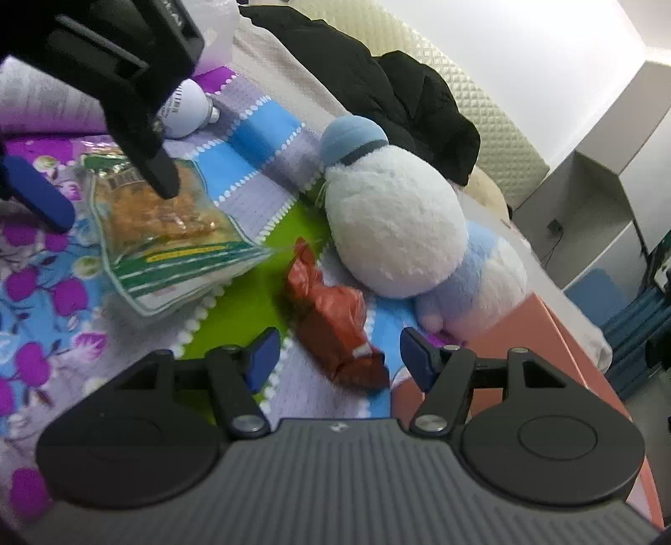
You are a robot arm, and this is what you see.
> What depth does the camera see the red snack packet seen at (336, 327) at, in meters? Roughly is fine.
0.17
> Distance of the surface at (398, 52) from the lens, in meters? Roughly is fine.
0.63
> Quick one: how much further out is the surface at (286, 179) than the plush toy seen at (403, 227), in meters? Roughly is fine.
0.06
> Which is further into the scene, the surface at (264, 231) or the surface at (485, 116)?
surface at (485, 116)
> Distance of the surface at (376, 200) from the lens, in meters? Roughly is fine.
0.24
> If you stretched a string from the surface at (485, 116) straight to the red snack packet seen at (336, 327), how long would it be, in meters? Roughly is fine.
1.74
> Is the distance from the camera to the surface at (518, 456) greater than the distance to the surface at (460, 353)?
Nope.
